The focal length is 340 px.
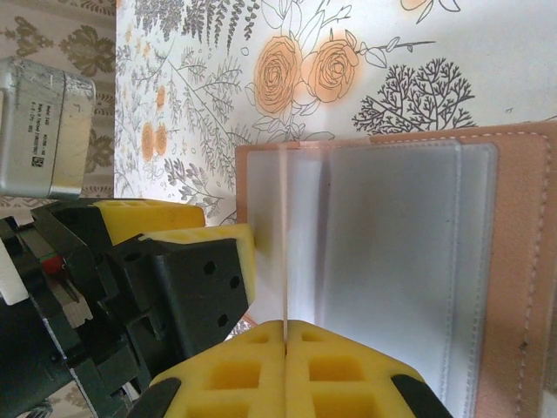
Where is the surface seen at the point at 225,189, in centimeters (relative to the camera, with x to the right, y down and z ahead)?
(-3.6, -1.3, 22.3)

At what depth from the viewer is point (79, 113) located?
0.383 feet

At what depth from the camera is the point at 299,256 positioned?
0.15 metres

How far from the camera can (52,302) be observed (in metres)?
0.11

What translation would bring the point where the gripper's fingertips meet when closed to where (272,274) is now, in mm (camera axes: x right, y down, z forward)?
(-5, -4, 68)

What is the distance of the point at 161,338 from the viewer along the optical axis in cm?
13.1

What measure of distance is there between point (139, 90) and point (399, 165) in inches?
13.06

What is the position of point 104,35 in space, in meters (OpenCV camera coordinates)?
(-0.257, -0.252, 0.488)

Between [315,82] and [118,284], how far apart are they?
4.66 inches

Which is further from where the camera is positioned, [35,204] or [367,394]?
[35,204]

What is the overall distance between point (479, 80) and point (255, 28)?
0.431 ft

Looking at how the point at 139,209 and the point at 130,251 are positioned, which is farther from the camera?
the point at 139,209

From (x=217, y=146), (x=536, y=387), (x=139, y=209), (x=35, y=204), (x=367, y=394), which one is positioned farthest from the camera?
(x=35, y=204)

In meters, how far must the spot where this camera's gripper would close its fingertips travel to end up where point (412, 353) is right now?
0.05

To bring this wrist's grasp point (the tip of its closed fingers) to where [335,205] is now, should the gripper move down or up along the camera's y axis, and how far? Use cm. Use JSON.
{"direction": "up", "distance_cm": 3.7}

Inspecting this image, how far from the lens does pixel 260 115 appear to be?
189mm

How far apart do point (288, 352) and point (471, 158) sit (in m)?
0.07

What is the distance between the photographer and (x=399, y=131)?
0.12 metres

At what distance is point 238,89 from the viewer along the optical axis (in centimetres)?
20.5

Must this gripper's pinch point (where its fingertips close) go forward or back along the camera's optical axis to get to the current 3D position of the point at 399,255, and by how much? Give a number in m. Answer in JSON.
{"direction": "forward", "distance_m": 0.023}

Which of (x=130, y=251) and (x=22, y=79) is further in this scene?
(x=130, y=251)

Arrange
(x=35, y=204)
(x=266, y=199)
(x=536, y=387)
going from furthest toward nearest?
(x=35, y=204) → (x=266, y=199) → (x=536, y=387)

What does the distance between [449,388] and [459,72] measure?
101 mm

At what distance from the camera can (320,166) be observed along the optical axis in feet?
0.45

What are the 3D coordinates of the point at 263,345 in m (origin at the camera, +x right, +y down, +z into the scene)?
(-0.004, 0.030, 0.076)

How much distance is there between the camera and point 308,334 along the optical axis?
0.267ft

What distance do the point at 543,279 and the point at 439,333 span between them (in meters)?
0.04
